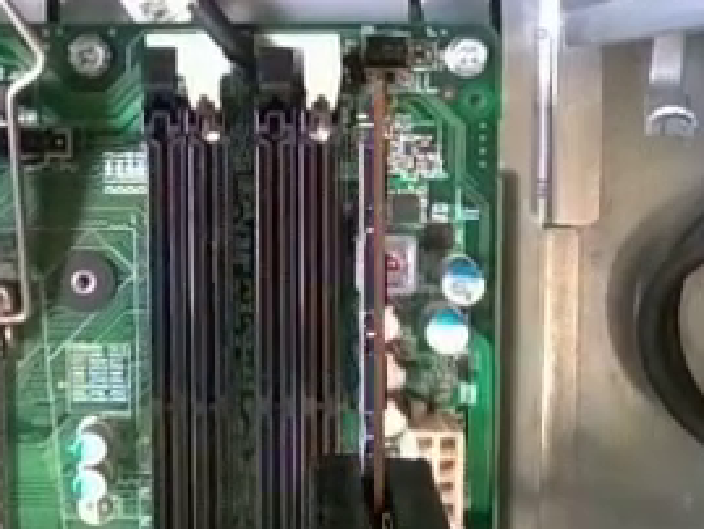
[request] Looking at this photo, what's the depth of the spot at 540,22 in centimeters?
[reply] I'd say 20.6 centimeters.
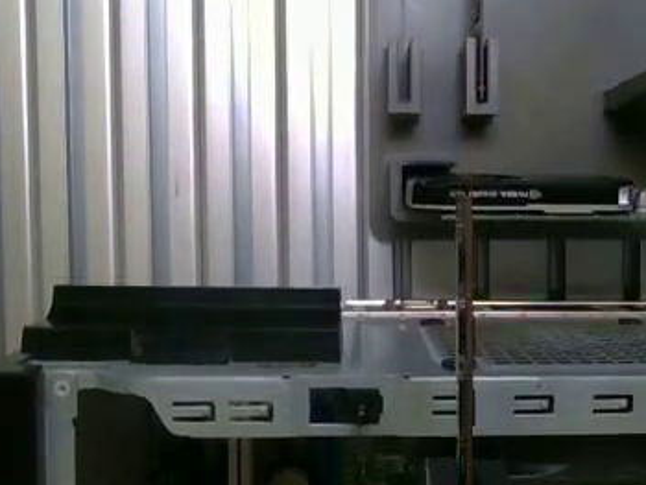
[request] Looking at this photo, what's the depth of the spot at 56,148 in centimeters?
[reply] I'd say 36.7 centimeters.
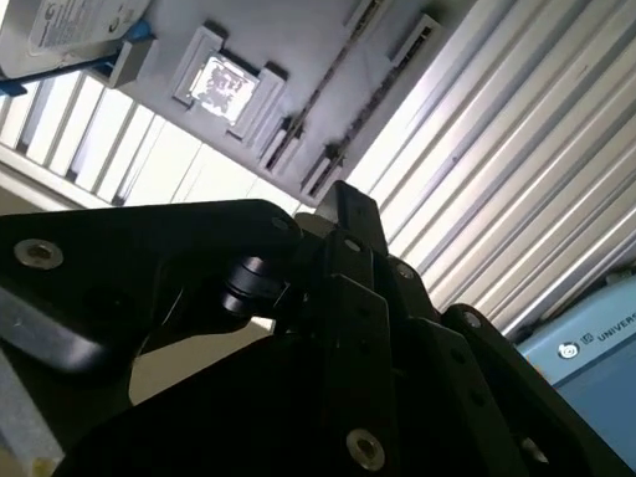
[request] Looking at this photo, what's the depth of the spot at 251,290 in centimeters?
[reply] I'd say 10.6 centimeters.
